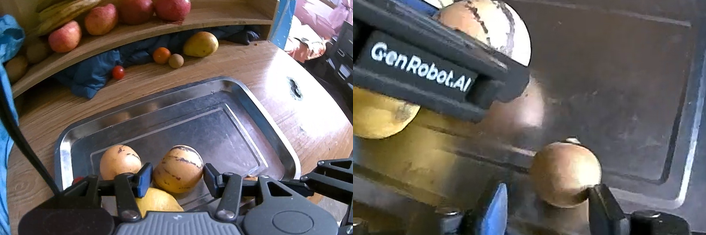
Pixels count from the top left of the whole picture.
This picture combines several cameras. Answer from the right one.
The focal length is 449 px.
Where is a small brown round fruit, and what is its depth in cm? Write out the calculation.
Position in the image: (565, 174)
Edge pixels: (539, 198), (588, 149)
Size in the image = sqrt((588 - 539)^2 + (198 - 149)^2) = 69 px
True size: about 2.7 cm
Distance from the camera = focal length * true size / size in the image = 449 * 2.7 / 69 = 17.6 cm
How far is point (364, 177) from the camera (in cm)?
20.1
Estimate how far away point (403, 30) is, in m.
0.11
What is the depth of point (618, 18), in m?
0.25
